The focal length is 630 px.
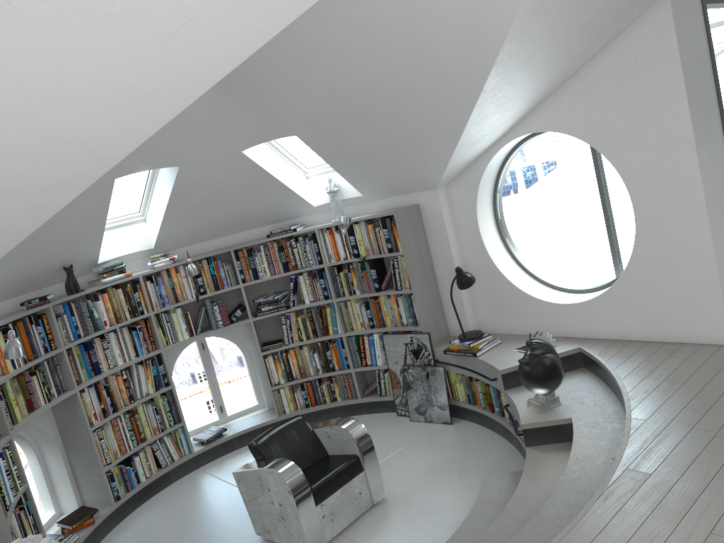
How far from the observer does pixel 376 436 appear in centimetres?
603

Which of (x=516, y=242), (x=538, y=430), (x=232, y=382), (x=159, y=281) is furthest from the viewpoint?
(x=232, y=382)

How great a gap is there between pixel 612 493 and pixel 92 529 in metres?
4.28

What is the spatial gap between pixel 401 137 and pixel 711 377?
2.73 m

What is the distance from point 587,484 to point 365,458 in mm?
1771

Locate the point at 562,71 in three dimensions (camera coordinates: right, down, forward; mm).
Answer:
(1446, -1305, 4520)

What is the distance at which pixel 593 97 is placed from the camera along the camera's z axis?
467 centimetres

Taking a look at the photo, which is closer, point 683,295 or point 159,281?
point 683,295

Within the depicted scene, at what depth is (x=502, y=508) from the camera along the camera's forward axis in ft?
13.4

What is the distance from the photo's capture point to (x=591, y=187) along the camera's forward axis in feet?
78.2

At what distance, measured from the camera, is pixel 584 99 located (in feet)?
15.5

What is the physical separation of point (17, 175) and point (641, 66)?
3939mm

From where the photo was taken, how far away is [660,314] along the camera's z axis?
4735mm

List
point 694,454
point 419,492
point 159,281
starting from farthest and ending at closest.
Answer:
point 159,281 > point 419,492 > point 694,454

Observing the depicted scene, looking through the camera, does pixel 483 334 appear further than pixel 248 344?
No

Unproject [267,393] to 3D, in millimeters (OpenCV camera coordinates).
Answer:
(-1053, 1570, 6991)

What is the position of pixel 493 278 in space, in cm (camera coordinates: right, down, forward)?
(123, 24, 582)

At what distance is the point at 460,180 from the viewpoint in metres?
5.80

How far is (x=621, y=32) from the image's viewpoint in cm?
437

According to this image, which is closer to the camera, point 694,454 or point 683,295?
point 694,454

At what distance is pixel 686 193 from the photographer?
436 centimetres

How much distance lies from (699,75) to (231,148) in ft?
12.1

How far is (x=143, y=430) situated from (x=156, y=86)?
4.59 m
